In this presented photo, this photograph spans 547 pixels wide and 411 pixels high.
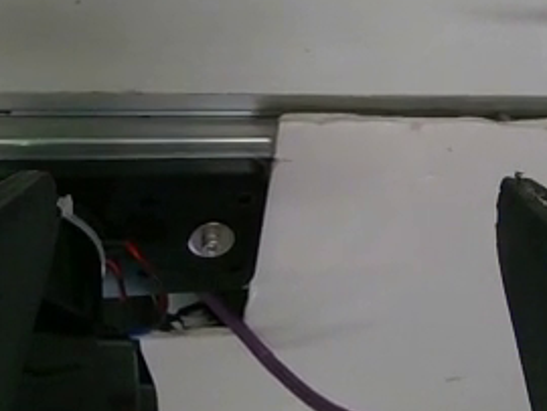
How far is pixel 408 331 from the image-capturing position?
16.86 inches

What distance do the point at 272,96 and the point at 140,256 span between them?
0.307ft

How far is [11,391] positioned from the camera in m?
0.135

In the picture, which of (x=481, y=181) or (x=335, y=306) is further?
(x=335, y=306)

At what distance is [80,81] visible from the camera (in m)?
0.298

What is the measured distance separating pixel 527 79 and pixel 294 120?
104 millimetres

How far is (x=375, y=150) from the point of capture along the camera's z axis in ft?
1.121

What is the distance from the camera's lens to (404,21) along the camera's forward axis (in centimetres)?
30.6

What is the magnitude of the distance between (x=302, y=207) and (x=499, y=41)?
0.111 m

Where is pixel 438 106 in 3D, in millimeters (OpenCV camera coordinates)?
(71, -43, 338)

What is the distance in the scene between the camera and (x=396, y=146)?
342 millimetres

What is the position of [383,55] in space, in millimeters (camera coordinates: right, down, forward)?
(45, -60, 315)

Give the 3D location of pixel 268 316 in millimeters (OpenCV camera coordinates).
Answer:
(-2, 54, 400)

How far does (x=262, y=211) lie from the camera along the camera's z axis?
0.352 metres

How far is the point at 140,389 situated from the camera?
0.246 m

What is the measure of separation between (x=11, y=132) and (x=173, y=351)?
0.149 m

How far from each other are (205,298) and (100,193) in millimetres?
87

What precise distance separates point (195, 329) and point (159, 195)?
0.093 meters

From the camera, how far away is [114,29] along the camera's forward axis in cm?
28.6
